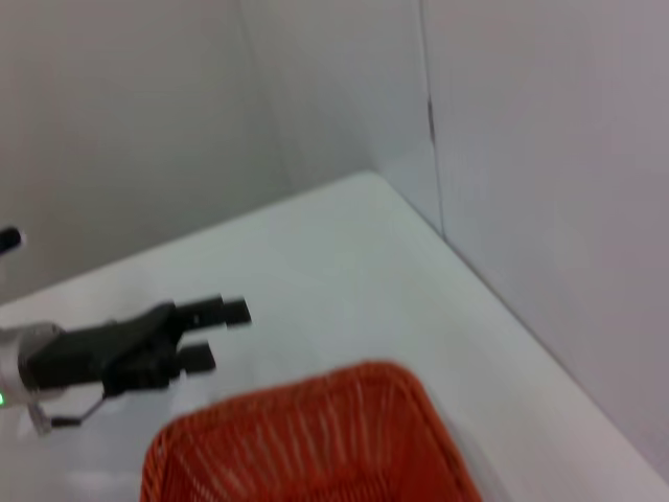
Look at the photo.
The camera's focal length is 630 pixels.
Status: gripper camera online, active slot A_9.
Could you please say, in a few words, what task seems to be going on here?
Robot gripper working near a container
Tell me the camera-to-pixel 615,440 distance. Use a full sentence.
The z-distance from the camera to pixel 615,440 is 0.483 m.
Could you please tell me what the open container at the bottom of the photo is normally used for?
It is normally used for holding or carrying items.
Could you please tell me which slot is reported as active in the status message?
The active slot is A_9.
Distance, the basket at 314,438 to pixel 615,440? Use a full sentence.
distance from the basket at 314,438 to pixel 615,440 is roughly 0.228 m
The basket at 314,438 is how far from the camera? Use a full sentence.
Seen from the camera, the basket at 314,438 lies at a depth of 0.480 m.
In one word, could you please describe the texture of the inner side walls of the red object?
Ribbed
